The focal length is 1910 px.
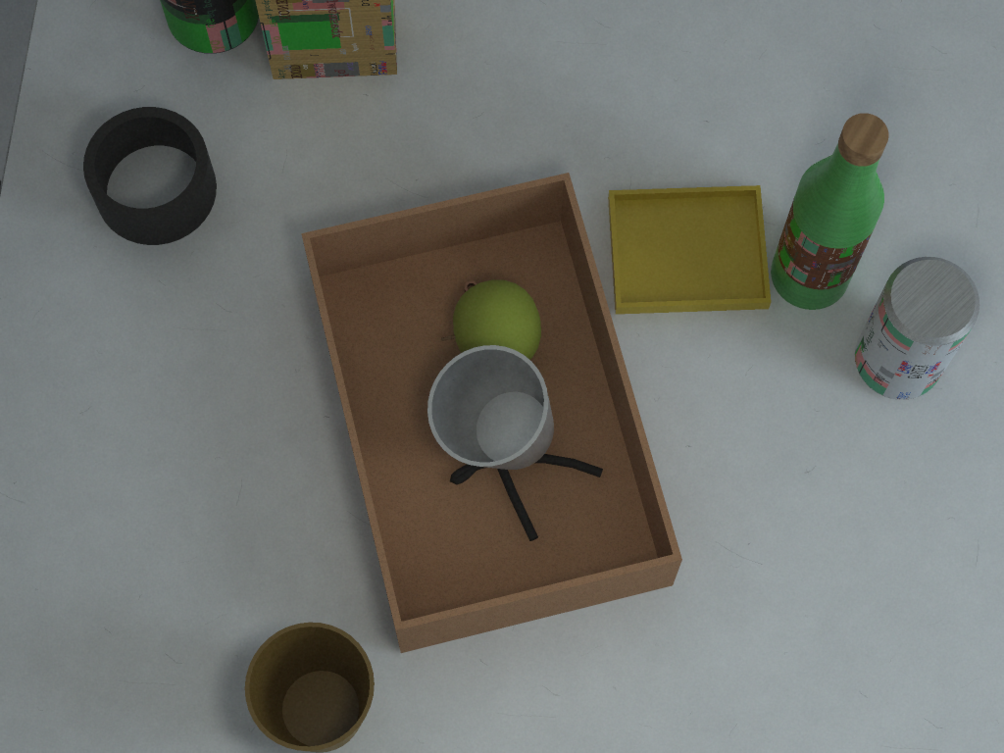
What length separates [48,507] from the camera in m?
1.39

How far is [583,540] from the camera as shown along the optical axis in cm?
137.9

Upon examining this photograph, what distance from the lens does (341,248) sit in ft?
4.63

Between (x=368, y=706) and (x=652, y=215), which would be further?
(x=652, y=215)

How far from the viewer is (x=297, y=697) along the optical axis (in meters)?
1.34

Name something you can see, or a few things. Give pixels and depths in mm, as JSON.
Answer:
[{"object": "can", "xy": [916, 327], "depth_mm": 1308}, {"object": "cup", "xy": [491, 409], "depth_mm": 1396}]

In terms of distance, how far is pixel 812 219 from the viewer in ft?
4.31

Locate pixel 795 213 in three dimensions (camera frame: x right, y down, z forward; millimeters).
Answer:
(205, -114, 1338)

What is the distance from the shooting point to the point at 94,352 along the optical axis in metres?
1.43

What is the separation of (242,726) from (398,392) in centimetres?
26.7

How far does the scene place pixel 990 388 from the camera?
1.42 metres

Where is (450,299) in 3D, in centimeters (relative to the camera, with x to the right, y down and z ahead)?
(-3.9, -5.8, 144.3)

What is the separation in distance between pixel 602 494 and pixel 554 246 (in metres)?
0.20

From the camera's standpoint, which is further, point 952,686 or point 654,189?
point 654,189

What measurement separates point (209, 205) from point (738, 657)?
522 millimetres

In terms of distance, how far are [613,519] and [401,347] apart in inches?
8.05

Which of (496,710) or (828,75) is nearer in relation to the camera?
(496,710)

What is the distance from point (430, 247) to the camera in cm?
145.0
